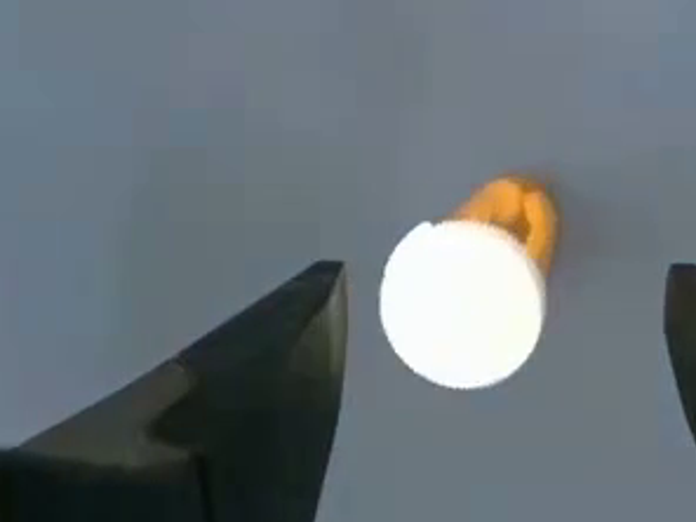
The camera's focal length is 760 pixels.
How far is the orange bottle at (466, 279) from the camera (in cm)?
11.9
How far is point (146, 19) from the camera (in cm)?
18.5
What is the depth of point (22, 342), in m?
0.208
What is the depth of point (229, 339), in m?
0.079
